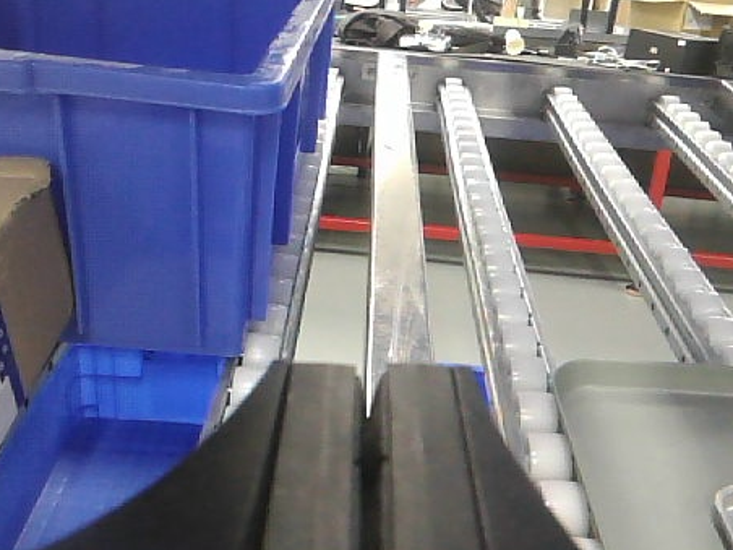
<question>Report the depth value at pixel (x=177, y=205).</question>
<answer>41.7 centimetres.</answer>
<question>90 centimetres: is the deep blue box near (x=98, y=106) farther than that from the camera?</question>
<answer>No.</answer>
<question>Let me know the depth of pixel (x=715, y=523).</question>
<answer>40.1 centimetres.</answer>
